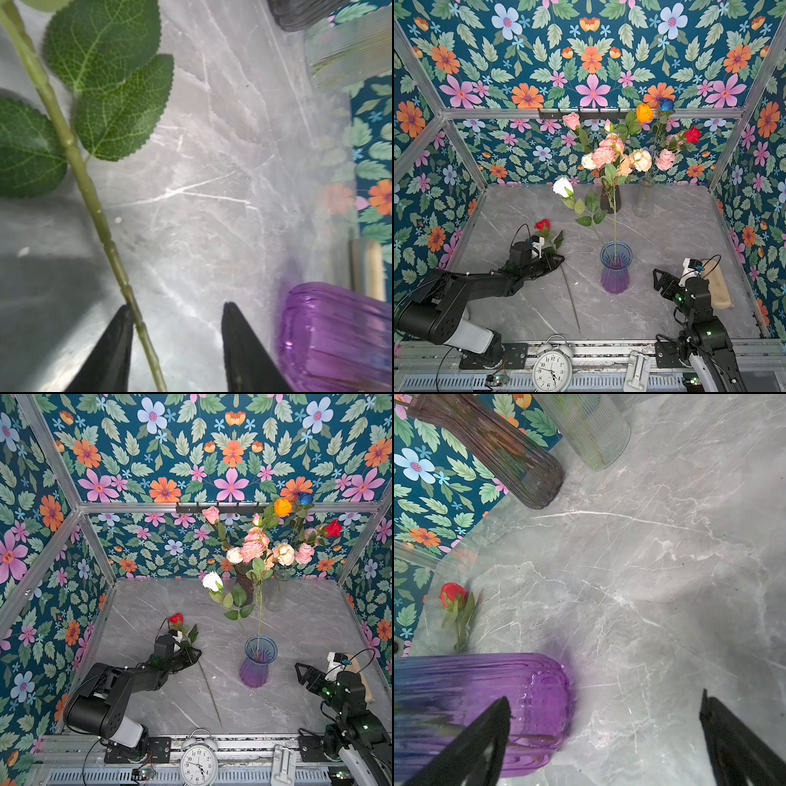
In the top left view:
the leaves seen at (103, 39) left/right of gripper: left
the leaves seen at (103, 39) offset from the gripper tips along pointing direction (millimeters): 51
